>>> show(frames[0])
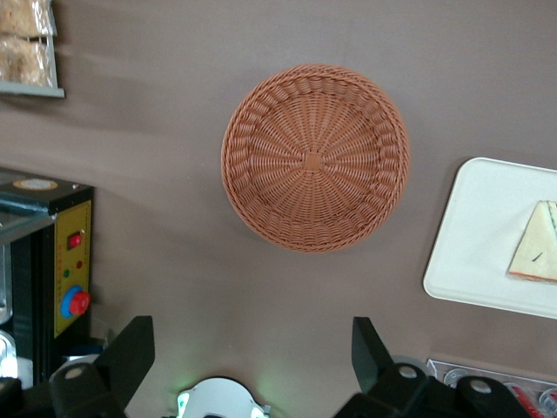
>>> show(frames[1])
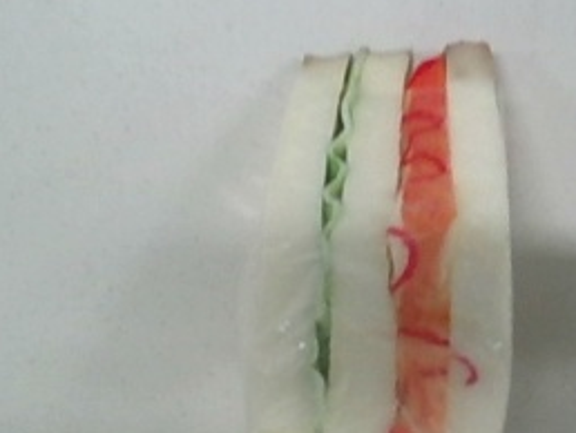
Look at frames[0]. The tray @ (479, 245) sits 60.2 cm from the camera.
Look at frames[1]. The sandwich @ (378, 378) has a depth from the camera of 15.4 cm.
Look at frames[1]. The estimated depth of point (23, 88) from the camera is 23.1 cm.
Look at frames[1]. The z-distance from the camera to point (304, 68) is 21.4 cm.
